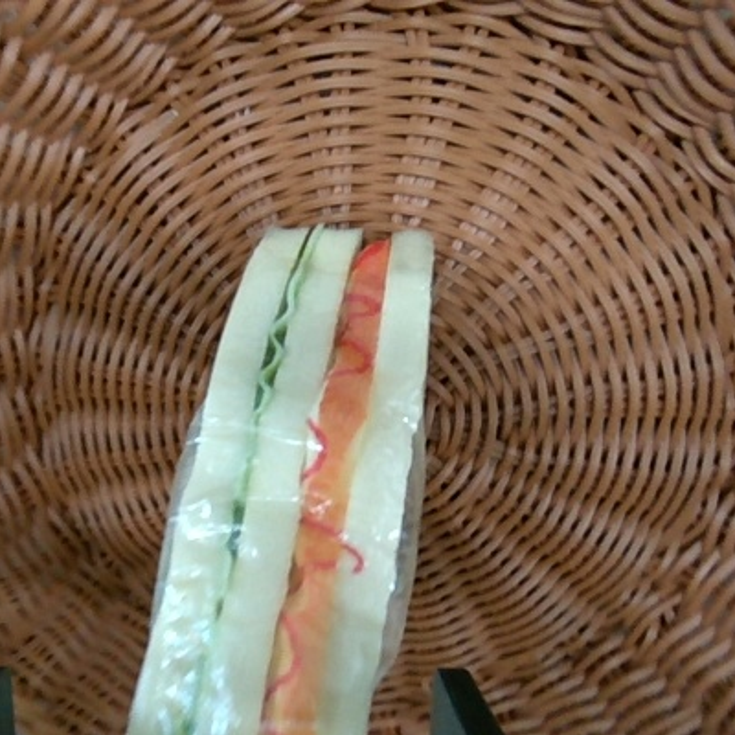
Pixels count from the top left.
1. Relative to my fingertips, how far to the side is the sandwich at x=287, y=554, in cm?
Right by 1.4 cm
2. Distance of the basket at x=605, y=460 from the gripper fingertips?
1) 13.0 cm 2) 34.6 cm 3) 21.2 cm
1
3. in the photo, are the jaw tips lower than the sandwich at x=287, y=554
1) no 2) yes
2
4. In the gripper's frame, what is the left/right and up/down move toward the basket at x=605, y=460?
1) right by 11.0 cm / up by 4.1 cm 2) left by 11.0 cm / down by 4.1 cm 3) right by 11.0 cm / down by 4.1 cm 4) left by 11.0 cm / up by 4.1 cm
1
